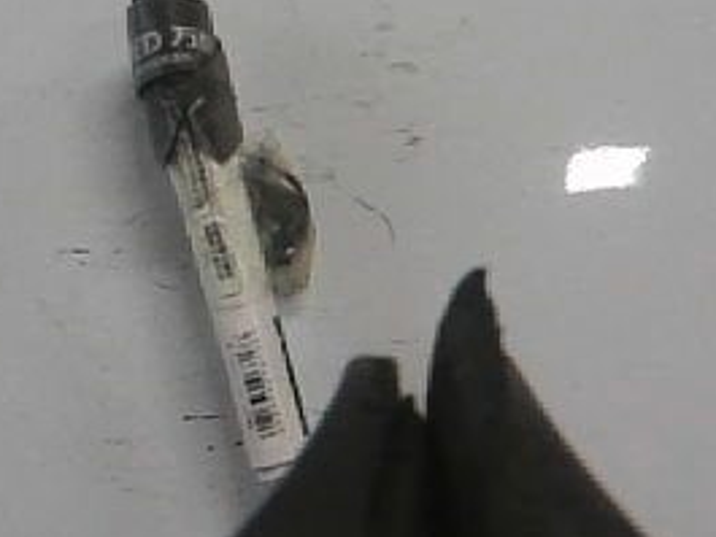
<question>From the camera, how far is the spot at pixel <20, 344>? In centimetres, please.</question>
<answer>~33.4 centimetres</answer>
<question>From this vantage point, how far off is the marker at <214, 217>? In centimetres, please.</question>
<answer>~30.4 centimetres</answer>
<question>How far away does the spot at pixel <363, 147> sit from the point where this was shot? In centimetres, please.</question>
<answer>~33.0 centimetres</answer>
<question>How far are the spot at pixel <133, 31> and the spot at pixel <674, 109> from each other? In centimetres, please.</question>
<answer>~13.3 centimetres</answer>
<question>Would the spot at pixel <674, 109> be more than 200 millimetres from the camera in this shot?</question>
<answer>yes</answer>
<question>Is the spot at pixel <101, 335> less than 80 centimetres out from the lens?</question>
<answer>yes</answer>
